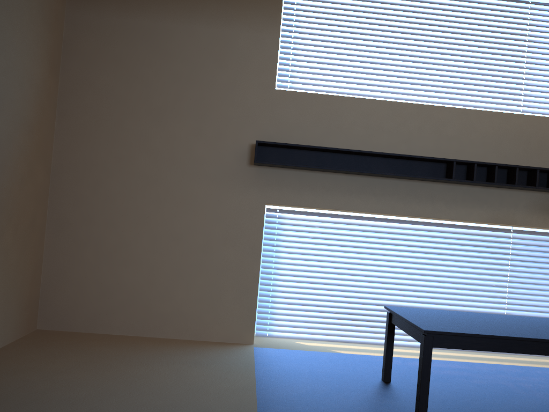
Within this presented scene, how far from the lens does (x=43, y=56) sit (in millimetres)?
4222

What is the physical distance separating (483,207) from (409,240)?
2.65 ft

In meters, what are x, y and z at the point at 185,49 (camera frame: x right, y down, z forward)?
(-0.88, -1.66, 4.67)

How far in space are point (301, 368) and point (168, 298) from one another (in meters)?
1.49

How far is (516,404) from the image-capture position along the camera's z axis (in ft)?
11.8

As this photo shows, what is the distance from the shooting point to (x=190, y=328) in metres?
4.66

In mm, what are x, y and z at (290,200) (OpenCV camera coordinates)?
(162, -180, 4721)

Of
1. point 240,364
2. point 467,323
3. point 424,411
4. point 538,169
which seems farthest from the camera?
point 538,169

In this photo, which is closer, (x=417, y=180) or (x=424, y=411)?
(x=424, y=411)

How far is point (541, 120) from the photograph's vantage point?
4.88 m

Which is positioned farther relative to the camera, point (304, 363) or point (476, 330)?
point (304, 363)

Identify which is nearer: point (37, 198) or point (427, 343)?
point (427, 343)

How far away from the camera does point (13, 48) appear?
3694 mm

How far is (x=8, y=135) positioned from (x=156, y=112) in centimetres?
137

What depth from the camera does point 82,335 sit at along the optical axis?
177 inches

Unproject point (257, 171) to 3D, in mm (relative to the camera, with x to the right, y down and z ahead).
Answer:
(-172, -461, 4701)

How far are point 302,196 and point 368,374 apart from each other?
1.77 meters

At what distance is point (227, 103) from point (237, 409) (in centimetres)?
288

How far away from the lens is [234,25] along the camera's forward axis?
185 inches

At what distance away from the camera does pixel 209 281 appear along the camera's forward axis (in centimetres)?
467

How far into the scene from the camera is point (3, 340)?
394 cm

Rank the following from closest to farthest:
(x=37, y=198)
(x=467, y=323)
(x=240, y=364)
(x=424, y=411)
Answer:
(x=424, y=411)
(x=467, y=323)
(x=240, y=364)
(x=37, y=198)

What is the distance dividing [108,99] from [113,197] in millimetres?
950
